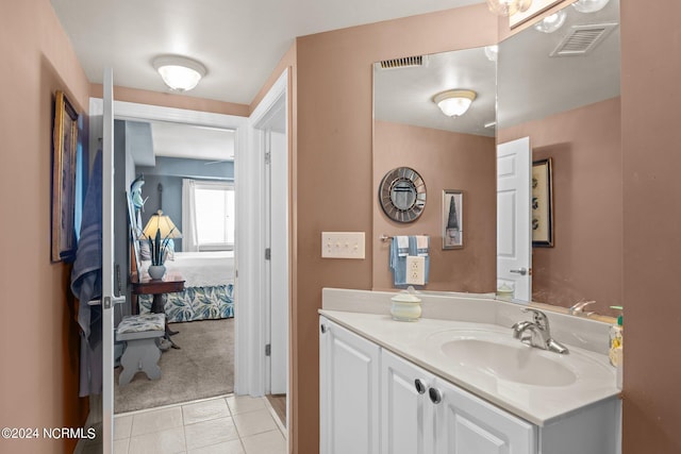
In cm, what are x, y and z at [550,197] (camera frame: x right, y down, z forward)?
(79, -11, 148)

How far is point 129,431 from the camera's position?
246 cm

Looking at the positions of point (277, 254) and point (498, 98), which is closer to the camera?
point (498, 98)

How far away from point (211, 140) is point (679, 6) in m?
5.08

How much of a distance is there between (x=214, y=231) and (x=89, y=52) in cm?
533

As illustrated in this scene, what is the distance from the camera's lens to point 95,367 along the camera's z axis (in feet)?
6.75

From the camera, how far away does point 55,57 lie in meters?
1.76

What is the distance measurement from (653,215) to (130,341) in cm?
348

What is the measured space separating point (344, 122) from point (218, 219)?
5.83 metres

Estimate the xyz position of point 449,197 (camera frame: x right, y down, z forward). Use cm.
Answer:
(49, -13, 177)

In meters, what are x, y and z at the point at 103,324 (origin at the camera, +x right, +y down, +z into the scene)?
(-1.12, 0.46, 1.85)

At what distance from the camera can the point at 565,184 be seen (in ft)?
4.69

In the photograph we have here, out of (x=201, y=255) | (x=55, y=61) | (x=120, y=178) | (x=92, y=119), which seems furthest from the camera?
(x=201, y=255)

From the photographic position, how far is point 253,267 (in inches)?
112

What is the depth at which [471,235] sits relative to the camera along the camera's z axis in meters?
1.74

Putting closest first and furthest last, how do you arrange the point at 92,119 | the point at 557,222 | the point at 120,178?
the point at 557,222, the point at 92,119, the point at 120,178

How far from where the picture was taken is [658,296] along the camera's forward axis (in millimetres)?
900

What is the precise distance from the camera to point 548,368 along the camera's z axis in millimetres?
1258

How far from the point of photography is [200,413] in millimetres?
2693

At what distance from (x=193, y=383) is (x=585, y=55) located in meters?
3.29

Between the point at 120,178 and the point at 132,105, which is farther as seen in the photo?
the point at 120,178

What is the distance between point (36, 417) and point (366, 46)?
2.09 meters
